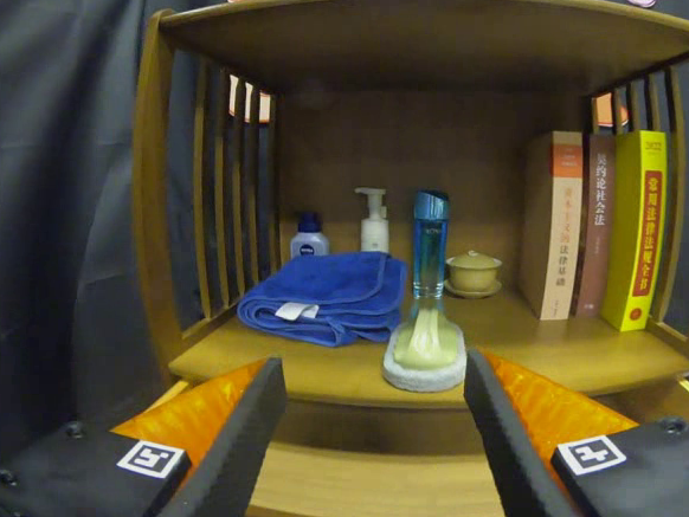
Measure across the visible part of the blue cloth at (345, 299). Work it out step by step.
Actual span ~ 20.5 cm
Edges: (240, 299), (403, 299)
Apparent span = 403 - 240 = 163 px
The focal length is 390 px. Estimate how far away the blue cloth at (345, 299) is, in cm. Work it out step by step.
Depth = focal length * actual span / apparent span = 390 * 20.5 / 163 = 49.0 cm
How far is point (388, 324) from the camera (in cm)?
44.2
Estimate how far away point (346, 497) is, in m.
0.280
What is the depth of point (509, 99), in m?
0.651
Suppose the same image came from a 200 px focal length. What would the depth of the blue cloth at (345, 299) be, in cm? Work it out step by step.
Depth = focal length * actual span / apparent span = 200 * 20.5 / 163 = 25.2 cm
